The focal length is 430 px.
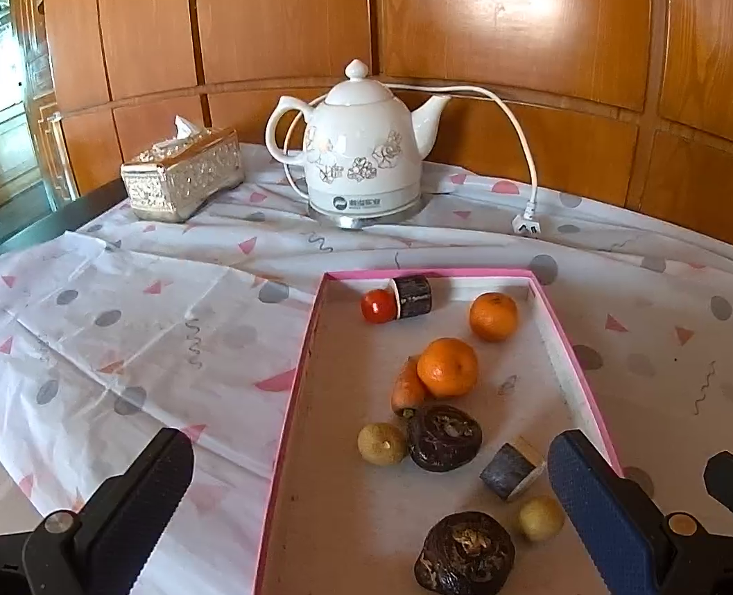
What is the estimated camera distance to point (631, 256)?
0.40 m

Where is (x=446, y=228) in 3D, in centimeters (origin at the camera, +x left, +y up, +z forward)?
(-8.8, 7.7, 46.2)

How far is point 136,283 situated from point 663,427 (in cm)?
54.2

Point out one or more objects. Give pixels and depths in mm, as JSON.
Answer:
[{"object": "white floral kettle", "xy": [363, 163], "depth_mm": 475}, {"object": "silver tissue box", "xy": [182, 176], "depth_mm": 565}, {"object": "red tomato", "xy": [376, 306], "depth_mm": 347}, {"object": "small carrot", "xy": [408, 388], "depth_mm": 271}, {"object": "pink-rimmed tray", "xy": [297, 398], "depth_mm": 265}]

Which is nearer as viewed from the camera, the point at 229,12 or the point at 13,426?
the point at 13,426

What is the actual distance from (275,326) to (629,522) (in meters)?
0.34

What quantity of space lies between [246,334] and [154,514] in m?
0.29

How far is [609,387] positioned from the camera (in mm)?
287

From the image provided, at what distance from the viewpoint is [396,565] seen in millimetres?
192

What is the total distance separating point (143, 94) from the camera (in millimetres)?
814

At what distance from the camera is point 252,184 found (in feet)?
2.18

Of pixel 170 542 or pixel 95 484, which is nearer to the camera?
pixel 170 542

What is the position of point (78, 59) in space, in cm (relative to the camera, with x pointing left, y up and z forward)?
(81.3, 67.4, 85.6)

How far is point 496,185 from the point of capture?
1.803 ft

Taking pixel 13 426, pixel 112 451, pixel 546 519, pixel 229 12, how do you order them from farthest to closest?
pixel 229 12 → pixel 13 426 → pixel 112 451 → pixel 546 519

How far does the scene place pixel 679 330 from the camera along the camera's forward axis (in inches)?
13.40

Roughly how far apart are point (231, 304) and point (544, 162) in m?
0.44

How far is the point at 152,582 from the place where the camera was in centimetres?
18.5
